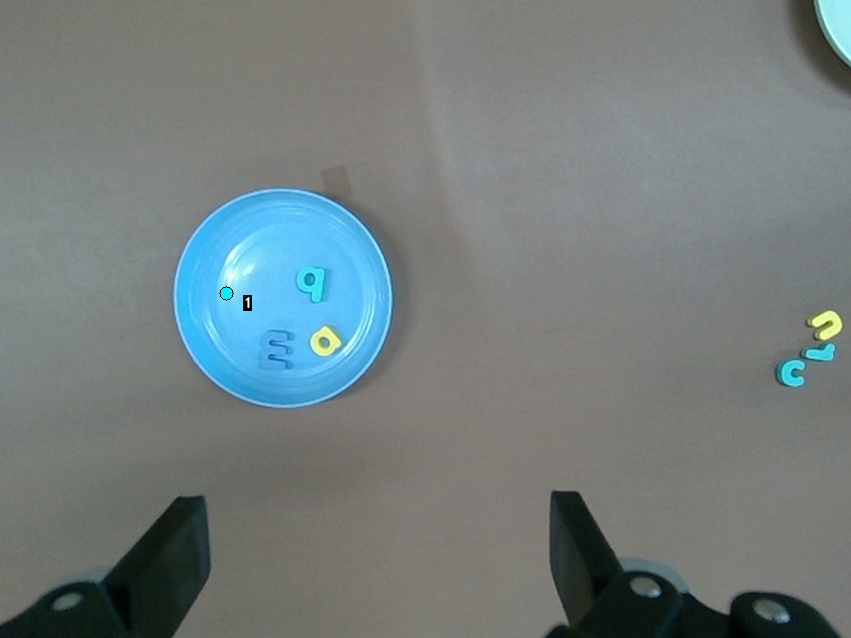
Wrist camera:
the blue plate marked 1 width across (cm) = 19.9
